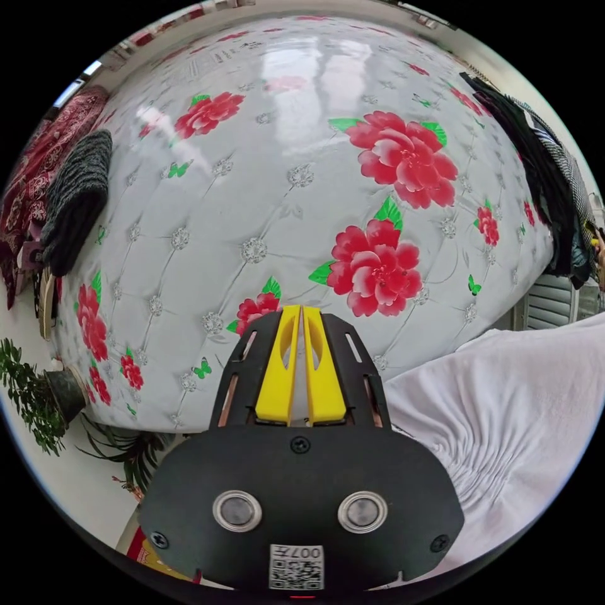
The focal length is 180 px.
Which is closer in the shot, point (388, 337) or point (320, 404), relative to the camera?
point (320, 404)

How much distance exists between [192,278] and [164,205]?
15.1 centimetres

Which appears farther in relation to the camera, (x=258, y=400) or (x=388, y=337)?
(x=388, y=337)

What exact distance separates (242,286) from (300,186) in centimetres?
15.8

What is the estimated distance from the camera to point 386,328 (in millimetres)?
231

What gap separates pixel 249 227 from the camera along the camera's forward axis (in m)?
0.217

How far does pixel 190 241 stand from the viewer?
0.715ft

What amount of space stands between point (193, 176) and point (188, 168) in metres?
0.026

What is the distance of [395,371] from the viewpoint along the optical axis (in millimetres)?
238

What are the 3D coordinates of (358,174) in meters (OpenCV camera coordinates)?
(0.073, -0.189, 0.205)

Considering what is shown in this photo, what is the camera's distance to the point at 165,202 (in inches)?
8.22

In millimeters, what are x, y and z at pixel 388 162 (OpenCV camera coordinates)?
(125, -220, 200)

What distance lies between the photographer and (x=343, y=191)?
0.685 ft

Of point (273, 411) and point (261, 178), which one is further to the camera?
point (261, 178)

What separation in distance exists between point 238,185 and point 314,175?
10.9 centimetres

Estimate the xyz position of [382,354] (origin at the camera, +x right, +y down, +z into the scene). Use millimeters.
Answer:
(107, 68, 235)

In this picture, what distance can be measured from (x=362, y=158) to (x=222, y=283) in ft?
0.903

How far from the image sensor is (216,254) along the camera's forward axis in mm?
221

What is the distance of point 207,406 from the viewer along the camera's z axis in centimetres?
25.0

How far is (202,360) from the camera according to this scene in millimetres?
237

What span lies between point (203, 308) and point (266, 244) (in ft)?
0.418
